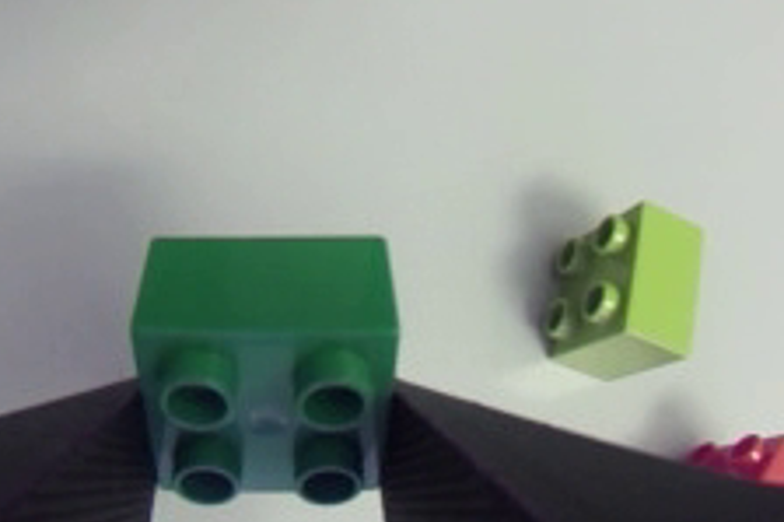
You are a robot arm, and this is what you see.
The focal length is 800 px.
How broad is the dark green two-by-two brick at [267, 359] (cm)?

3.3

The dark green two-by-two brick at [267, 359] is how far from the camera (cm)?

10.0

